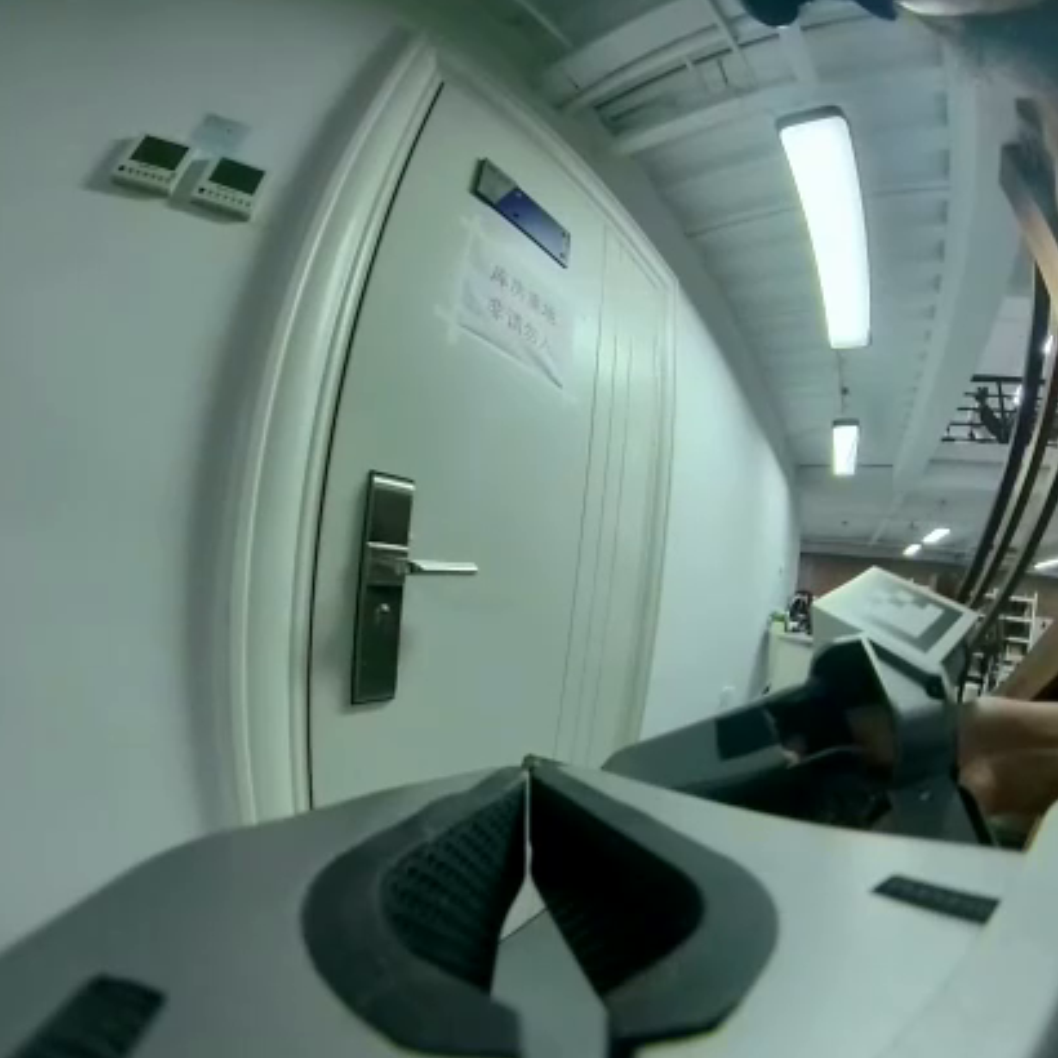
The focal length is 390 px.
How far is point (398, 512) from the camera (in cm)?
53.3
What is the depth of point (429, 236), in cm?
50.5
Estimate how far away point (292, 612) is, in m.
0.445
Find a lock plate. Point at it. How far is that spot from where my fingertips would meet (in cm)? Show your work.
Where the fingertips would meet: at (549, 759), depth ≈ 11.0 cm
Lock plate: at (380, 589), depth ≈ 52.3 cm
Ahead = object depth - fingertip depth = 52.3 - 11.0 = 41.3 cm
Right of the fingertips ≈ -20.6 cm
Down from the fingertips ≈ -4.1 cm
Straight-line distance = sqrt(ahead^2 + right^2 + down^2) = sqrt(41.3^2 + (-20.6)^2 + (-4.1)^2) = 46.3 cm
